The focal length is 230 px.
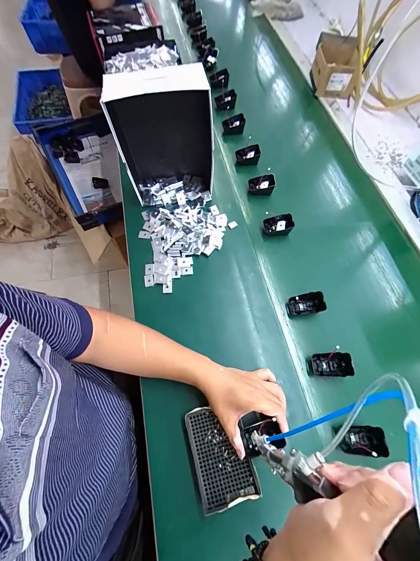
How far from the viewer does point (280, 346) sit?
0.465 meters

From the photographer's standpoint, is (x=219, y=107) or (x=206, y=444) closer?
(x=206, y=444)

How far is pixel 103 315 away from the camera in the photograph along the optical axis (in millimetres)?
393

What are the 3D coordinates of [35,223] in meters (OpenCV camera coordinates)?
(-0.980, -0.312, 1.308)

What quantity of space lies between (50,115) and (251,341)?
2.071 m

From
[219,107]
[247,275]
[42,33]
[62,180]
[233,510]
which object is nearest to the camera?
[233,510]

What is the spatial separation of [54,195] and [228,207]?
3.663 feet

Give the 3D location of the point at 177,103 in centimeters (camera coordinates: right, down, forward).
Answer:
(-6.2, -33.2, 45.8)

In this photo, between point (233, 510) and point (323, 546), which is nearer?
point (323, 546)

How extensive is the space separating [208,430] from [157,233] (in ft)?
1.402

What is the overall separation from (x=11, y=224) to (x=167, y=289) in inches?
52.86

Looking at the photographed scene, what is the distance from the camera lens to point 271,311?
50.1 cm

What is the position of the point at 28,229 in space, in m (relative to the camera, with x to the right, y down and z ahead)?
(-1.031, -0.280, 1.323)

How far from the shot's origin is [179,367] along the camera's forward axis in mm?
386

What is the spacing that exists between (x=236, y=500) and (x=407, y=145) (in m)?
1.047

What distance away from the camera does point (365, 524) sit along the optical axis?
14.1 cm

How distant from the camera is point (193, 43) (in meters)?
0.985

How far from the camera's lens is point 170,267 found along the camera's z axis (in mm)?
533

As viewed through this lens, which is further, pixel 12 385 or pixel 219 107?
pixel 219 107

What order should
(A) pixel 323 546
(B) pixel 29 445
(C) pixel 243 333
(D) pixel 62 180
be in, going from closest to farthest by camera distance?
(A) pixel 323 546
(B) pixel 29 445
(C) pixel 243 333
(D) pixel 62 180

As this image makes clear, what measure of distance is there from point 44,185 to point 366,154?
1.433 m

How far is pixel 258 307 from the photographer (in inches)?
19.82

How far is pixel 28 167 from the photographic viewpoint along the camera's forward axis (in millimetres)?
1166
